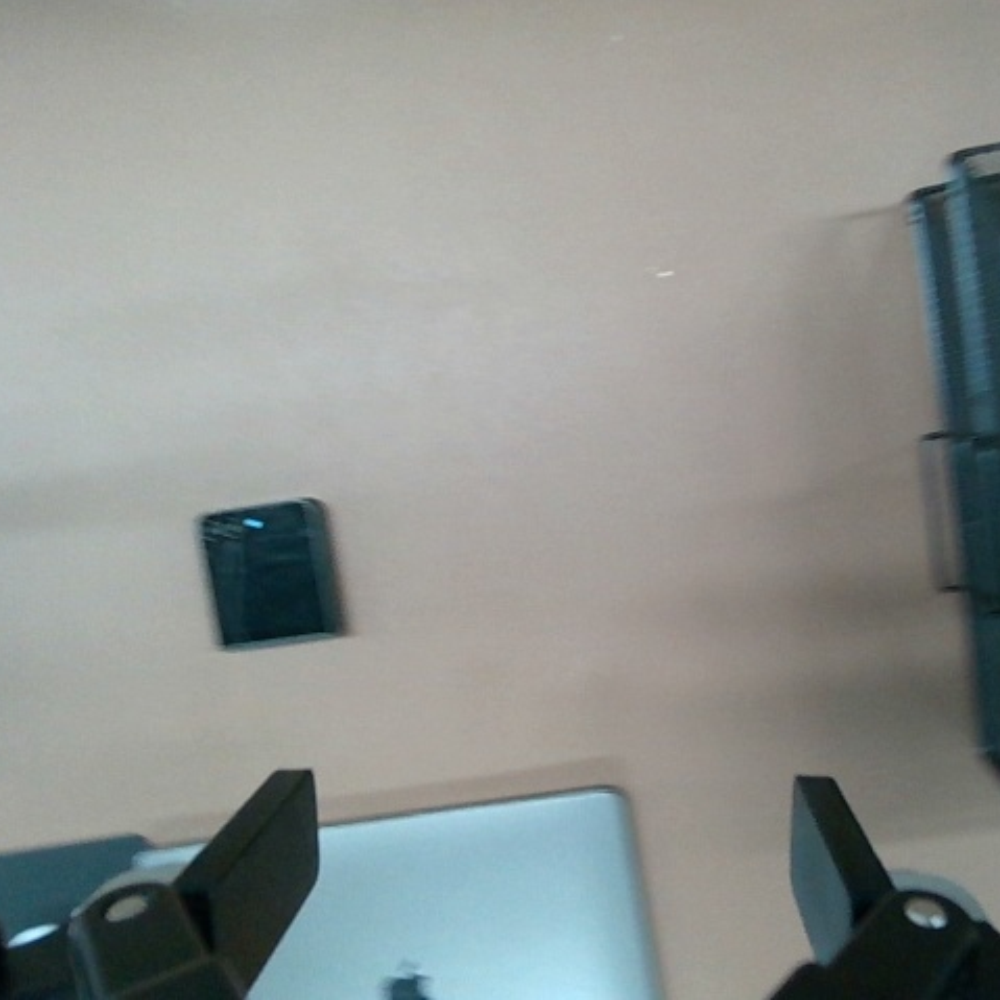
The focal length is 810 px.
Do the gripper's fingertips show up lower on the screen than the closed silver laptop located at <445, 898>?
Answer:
No
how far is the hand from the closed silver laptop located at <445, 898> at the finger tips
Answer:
Approximately 38.7 cm
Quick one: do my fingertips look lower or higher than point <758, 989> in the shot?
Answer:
Higher
